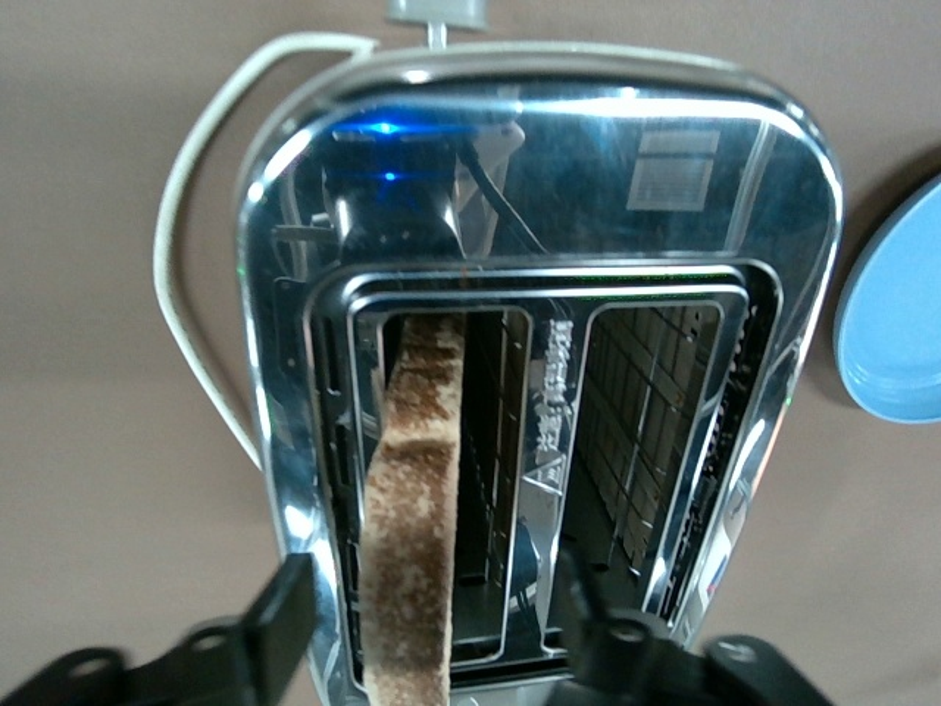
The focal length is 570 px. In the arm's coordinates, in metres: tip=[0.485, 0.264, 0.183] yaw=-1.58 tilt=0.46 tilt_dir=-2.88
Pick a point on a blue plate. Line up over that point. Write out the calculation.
Blue plate: pixel (897, 316)
Where the gripper would land: (439, 574)
Error right in the image: about 0.323 m
Error up in the image: about -0.037 m (measured parallel to the ground, though from here the point appears above the landing spot)
Image right, in the arm's axes = (cos(yaw), sin(yaw)) = (cos(-1.58), sin(-1.58)) = (-0.009, -1.000)
Image up, in the arm's axes = (-sin(yaw), cos(yaw)) = (1.000, -0.009)
Move = error right * image right + error up * image up = 0.323 * (-0.009, -1.000) + (-0.037) * (1.000, -0.009) = (-0.040, -0.323) m
Target = tip + move = (0.485, 0.264) + (-0.040, -0.323) = (0.445, -0.059) m
Length of the move = sqrt((-0.040)^2 + (-0.323)^2) = 0.325 m
Lined up before the move (within 0.02 m)? 0.325 >= 0.02, so no
